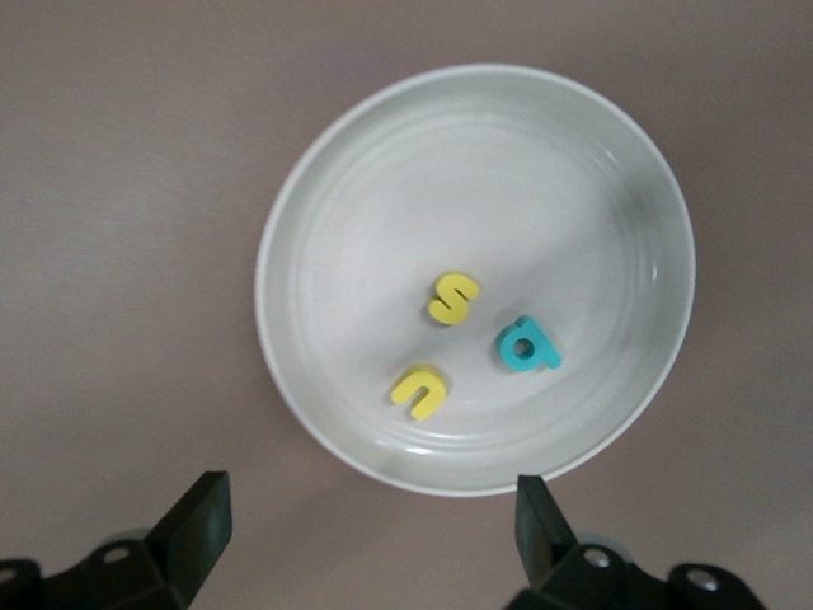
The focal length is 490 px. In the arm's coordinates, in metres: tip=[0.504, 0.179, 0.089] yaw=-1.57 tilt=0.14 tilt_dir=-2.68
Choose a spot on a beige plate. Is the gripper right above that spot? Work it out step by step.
Beige plate: at (382, 167)
Spot straight below the gripper: (376, 385)
Error right in the picture ≈ 0.005 m
Error up in the picture ≈ 0.105 m
Picture right, in the arm's axes = (cos(yaw), sin(yaw)) = (cos(-1.57), sin(-1.57)) = (0.001, -1.000)
Picture up, in the arm's axes = (-sin(yaw), cos(yaw)) = (1.000, 0.001)
Move = error right × picture right + error up × picture up = 0.005 × (0.001, -1.000) + 0.105 × (1.000, 0.001) = (0.105, -0.005) m
Goal = tip + move = (0.504, 0.179) + (0.105, -0.005) = (0.609, 0.174) m
Length of the move = √(0.105² + (-0.005)²) = 0.105 m
Lined up (within 0.02 m)? 0.105 ≥ 0.02, so no
